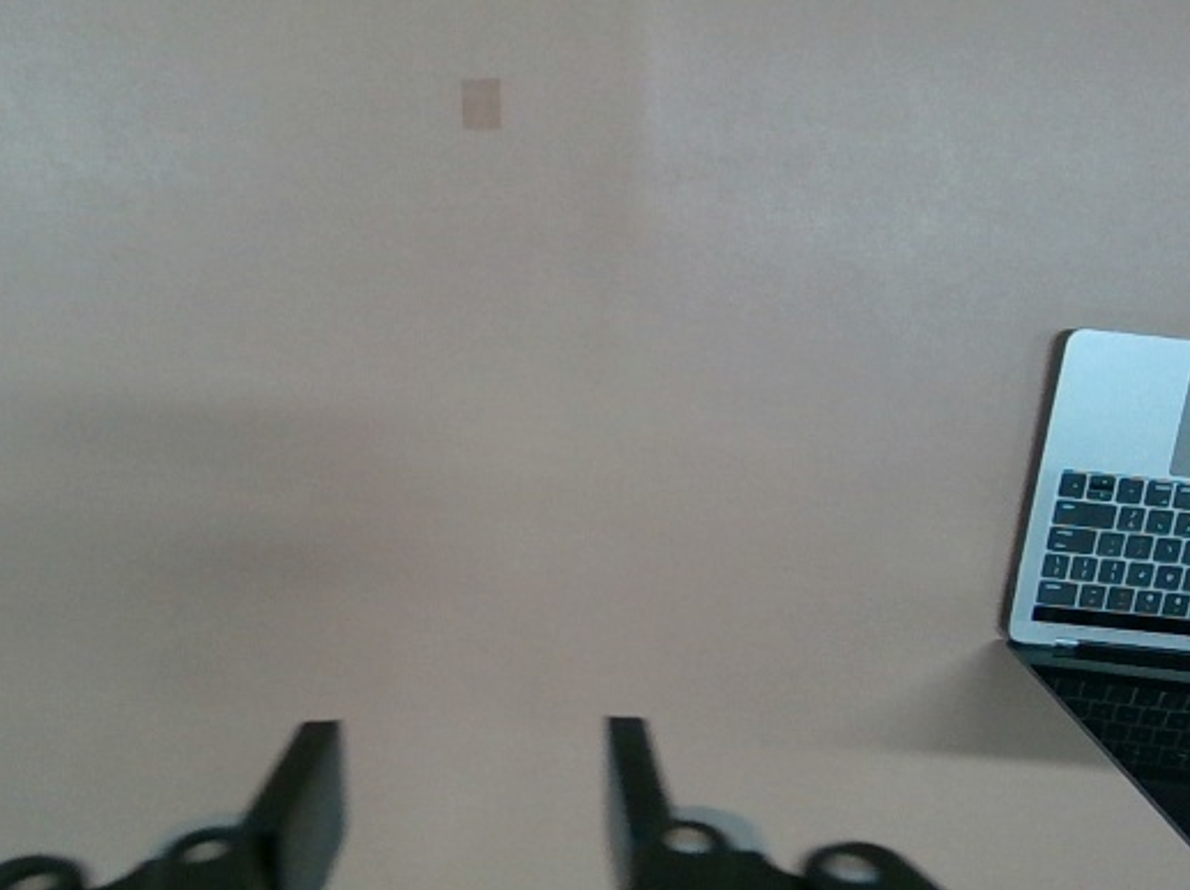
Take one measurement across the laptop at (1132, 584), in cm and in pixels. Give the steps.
Actual size ≈ 26.9 cm
Edge pixels: (1132, 334), (1132, 778)
Size in pixels = 778 - 334 = 444 px
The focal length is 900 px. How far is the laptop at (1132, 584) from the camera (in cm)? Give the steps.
Distance = focal length × actual size / size in pixels = 900 × 26.9 / 444 = 54.5 cm
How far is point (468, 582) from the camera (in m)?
0.598
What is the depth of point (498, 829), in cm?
62.9
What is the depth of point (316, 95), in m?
0.547
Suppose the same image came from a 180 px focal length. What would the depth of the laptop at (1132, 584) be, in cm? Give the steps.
Distance = focal length × actual size / size in pixels = 180 × 26.9 / 444 = 10.9 cm
